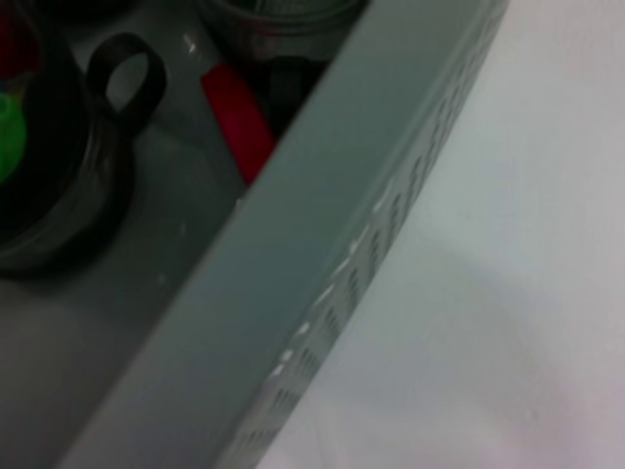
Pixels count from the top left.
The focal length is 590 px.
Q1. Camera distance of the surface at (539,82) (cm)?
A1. 22.3

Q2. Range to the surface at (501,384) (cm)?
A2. 19.4

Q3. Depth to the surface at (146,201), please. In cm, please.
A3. 22.1

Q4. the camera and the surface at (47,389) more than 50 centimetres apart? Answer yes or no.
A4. No.

